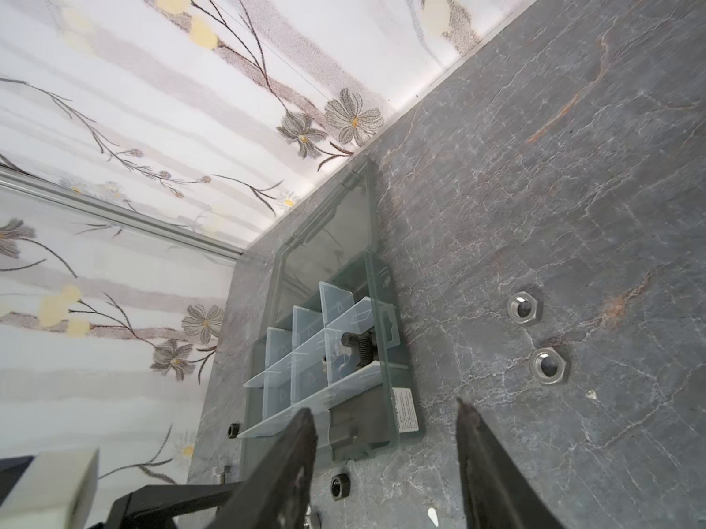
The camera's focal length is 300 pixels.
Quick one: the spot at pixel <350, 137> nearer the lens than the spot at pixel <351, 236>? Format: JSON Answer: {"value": false}
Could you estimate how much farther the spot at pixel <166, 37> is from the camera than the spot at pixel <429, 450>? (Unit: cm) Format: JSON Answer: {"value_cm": 18}
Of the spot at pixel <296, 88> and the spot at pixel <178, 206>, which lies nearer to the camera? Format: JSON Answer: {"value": "spot at pixel <296, 88>"}
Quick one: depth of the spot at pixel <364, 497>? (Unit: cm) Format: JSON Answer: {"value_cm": 32}
